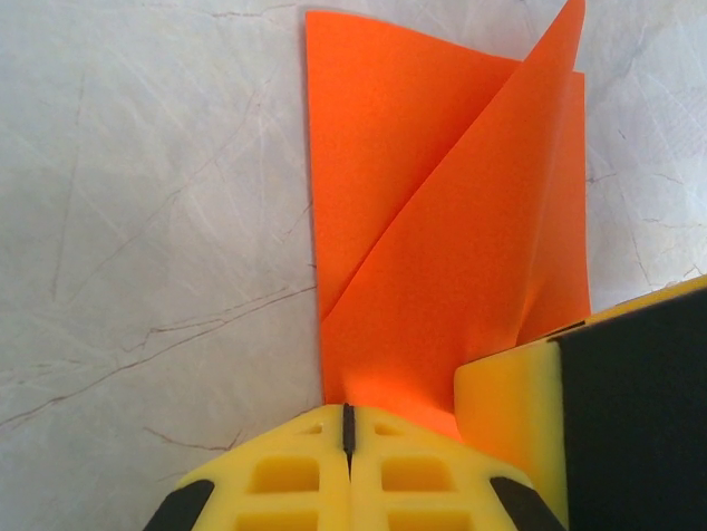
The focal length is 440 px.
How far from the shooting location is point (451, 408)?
0.342 ft

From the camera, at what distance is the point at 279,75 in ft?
0.28

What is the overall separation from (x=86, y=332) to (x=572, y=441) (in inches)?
3.01

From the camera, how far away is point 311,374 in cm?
9.1

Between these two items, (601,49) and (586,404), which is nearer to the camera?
(586,404)

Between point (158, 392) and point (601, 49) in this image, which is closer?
point (158, 392)

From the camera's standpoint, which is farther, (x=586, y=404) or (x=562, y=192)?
(x=562, y=192)

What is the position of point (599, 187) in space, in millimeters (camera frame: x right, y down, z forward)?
(80, -25, 143)

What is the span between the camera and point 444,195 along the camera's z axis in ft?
0.33

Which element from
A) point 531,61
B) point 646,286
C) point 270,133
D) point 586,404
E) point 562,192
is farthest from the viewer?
point 646,286

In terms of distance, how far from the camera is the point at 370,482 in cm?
6.2

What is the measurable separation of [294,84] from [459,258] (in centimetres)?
5.2

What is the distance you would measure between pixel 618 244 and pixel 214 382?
5.47 inches

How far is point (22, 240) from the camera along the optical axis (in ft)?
0.21

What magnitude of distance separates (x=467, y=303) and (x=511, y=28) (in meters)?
0.07

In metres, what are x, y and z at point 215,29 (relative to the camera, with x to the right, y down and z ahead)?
(-0.025, -0.042, 0.077)

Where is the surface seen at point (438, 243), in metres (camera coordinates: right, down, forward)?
(0.019, -0.005, 0.100)

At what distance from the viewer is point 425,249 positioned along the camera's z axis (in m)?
0.10

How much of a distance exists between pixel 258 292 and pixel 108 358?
2.8cm

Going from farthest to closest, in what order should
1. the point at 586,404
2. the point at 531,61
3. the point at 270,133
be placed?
the point at 531,61
the point at 270,133
the point at 586,404

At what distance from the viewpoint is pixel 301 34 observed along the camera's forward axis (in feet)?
0.28

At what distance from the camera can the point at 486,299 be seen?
0.11 metres

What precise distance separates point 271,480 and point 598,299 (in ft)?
0.41
